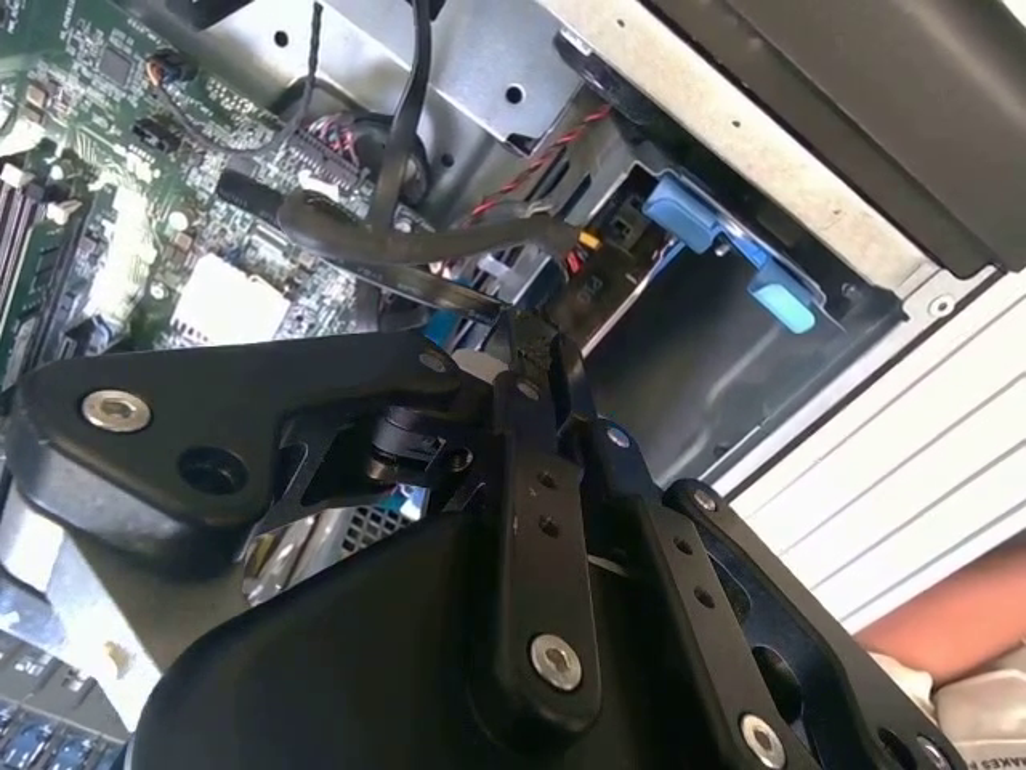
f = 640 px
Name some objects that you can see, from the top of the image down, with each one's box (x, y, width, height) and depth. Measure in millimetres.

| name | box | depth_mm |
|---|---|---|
| black cable | [367, 0, 66, 229] | 172 |
| green circuit board | [0, 0, 374, 383] | 261 |
| black cable | [151, 2, 173, 155] | 262 |
| blue plastic latch | [643, 176, 78, 77] | 136 |
| blue plastic latch | [749, 261, 67, 73] | 141 |

